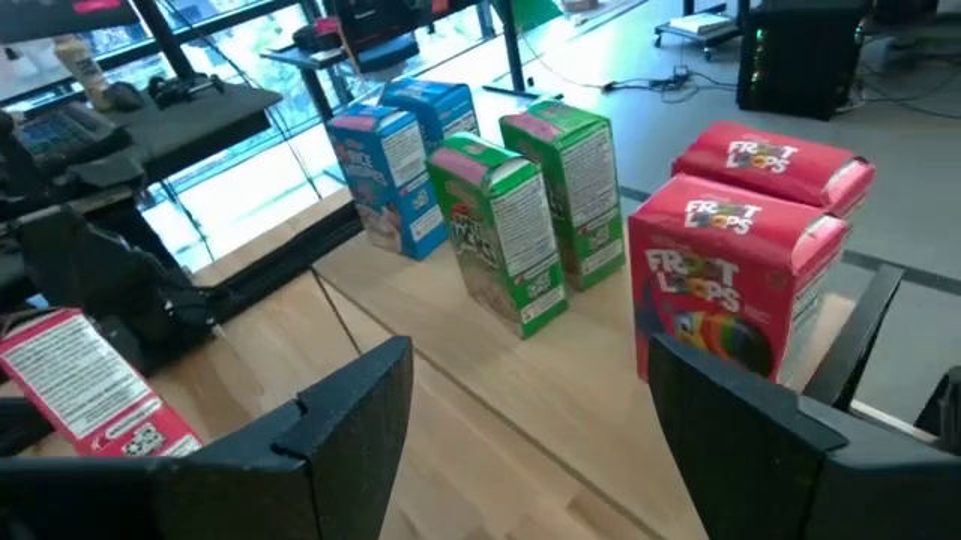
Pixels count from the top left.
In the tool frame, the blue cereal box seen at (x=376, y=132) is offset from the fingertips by 4in to the left, 1in up and 11in forward.
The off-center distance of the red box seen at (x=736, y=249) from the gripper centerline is 3in to the right.
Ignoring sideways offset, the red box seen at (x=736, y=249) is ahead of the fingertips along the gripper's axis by 3in.
